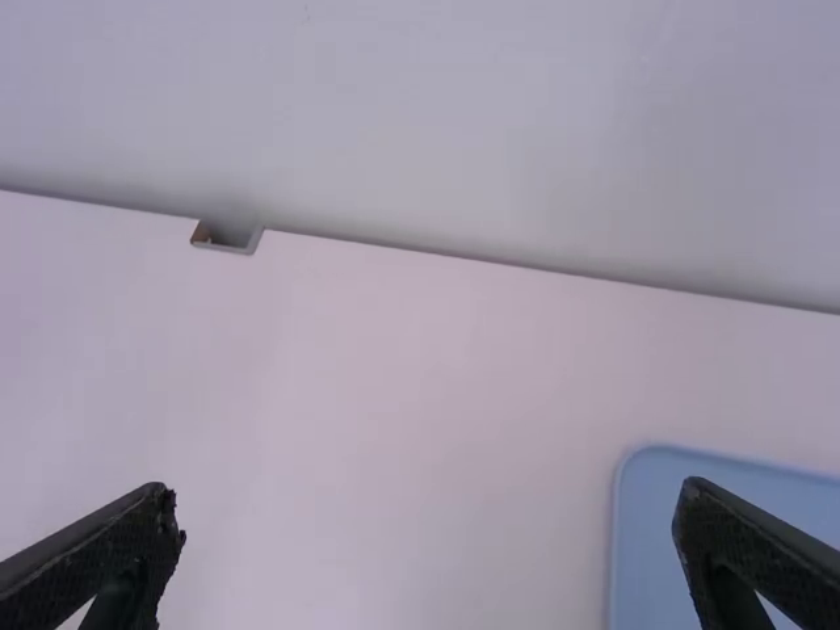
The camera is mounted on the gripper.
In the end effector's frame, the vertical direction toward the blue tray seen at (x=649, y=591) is down.
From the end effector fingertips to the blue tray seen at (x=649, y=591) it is 0.309 m.
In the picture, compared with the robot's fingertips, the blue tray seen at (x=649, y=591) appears lower.
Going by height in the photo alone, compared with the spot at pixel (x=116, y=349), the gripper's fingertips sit lower.
